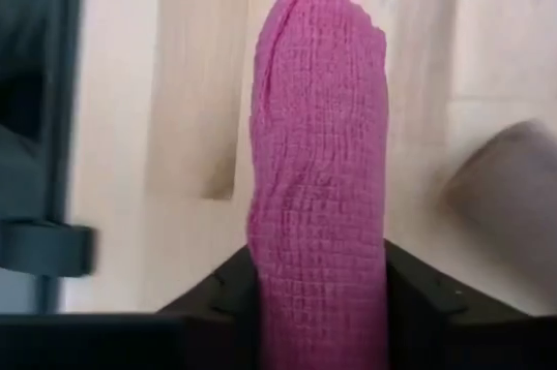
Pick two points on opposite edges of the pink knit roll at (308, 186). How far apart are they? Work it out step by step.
Real size ~ 3.0 cm
Edge pixels: (256, 186), (383, 186)
Size in pixels = 383 - 256 = 127 px
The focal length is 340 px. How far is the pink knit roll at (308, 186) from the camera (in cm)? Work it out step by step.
Depth = focal length * real size / size in pixels = 340 * 3.0 / 127 = 8.0 cm
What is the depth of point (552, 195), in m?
0.137
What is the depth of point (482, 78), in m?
0.141
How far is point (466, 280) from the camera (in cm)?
14.3
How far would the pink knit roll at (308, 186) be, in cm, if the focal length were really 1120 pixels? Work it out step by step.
Depth = focal length * real size / size in pixels = 1120 * 3.0 / 127 = 26.5 cm
